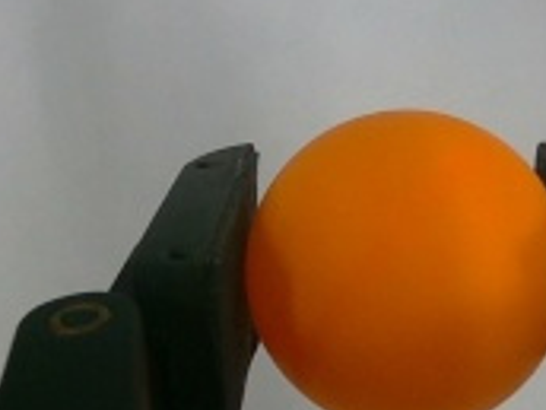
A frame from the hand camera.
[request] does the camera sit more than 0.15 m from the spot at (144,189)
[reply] yes
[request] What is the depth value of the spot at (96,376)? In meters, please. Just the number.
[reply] 0.067
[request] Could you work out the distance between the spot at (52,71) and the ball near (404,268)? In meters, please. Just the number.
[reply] 0.211
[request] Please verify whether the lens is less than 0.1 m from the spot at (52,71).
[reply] no
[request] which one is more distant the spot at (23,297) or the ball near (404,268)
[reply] spot at (23,297)
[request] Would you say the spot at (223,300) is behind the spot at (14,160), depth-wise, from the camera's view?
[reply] no
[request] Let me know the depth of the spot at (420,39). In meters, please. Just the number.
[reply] 0.247
